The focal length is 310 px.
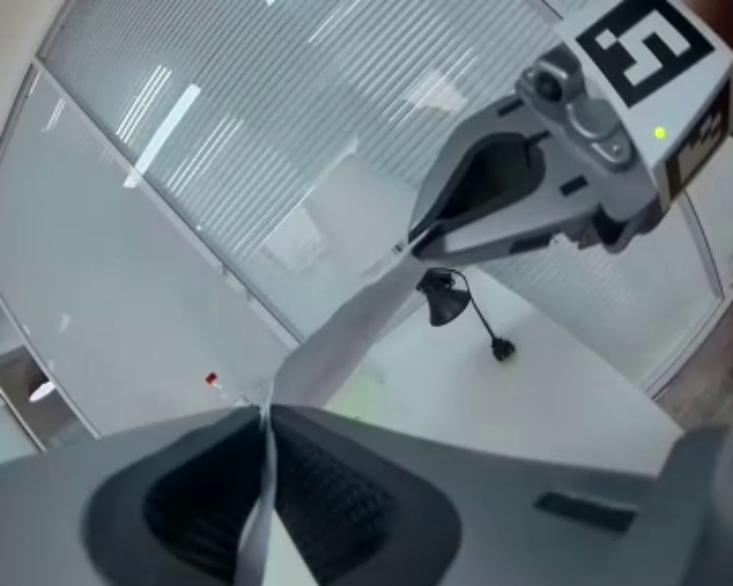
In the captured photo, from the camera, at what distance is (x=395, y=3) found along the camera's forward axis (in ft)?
1.83

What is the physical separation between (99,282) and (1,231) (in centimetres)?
67.8

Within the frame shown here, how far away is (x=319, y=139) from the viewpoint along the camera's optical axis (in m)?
0.66

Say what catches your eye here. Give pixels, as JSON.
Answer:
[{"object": "paper", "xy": [264, 499]}]

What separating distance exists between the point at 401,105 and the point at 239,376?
84.7cm

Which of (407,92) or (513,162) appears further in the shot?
(407,92)

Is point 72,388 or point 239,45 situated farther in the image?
point 72,388

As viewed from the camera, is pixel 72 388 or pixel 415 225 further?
pixel 72 388

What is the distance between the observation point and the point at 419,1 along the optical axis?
557mm

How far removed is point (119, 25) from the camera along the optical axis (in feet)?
1.67

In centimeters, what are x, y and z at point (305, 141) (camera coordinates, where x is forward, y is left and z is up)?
(65.6, 12.8, 35.1)

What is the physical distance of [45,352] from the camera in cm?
85.3

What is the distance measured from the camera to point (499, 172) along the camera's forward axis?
189mm

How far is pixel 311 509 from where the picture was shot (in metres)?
0.09

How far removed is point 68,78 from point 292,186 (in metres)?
0.89

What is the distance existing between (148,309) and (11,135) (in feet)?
3.18

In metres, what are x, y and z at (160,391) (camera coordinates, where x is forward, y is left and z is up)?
(0.886, 0.685, -0.365)

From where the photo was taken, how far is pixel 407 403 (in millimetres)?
483
